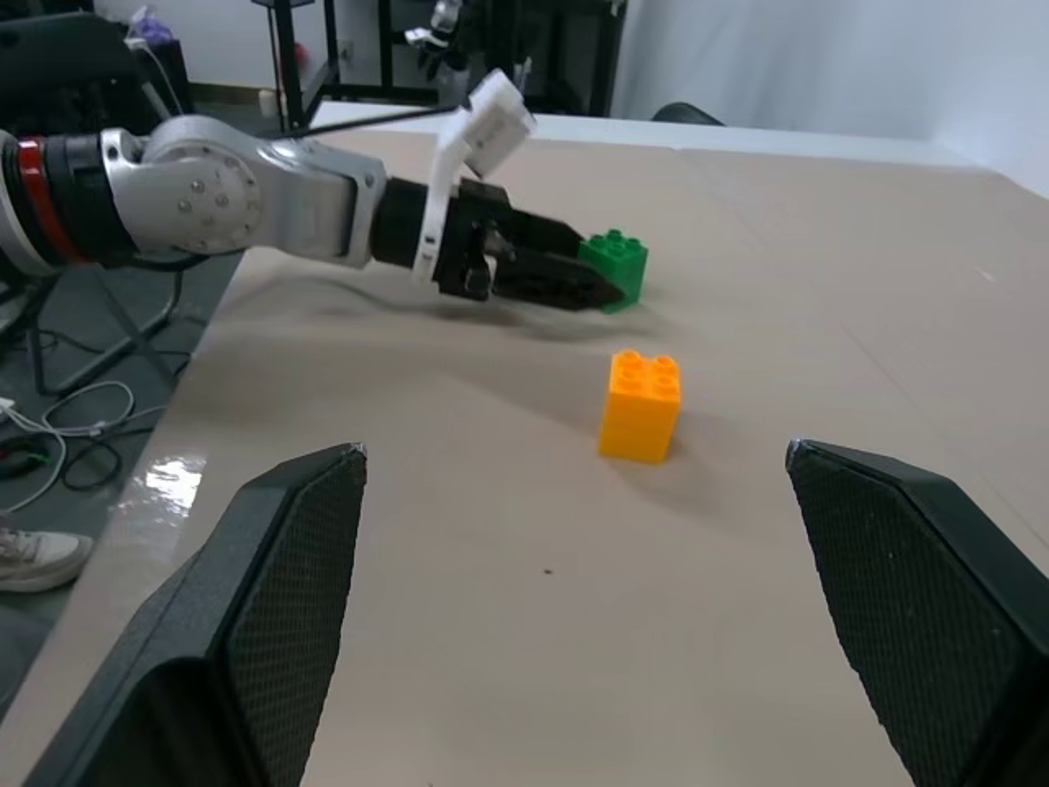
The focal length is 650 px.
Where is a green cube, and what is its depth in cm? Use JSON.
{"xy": [617, 254], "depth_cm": 39.3}
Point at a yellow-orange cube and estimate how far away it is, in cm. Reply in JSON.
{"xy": [643, 402], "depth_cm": 27.6}
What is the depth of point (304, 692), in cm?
7.3
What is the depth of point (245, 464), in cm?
27.5
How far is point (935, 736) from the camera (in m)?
0.068
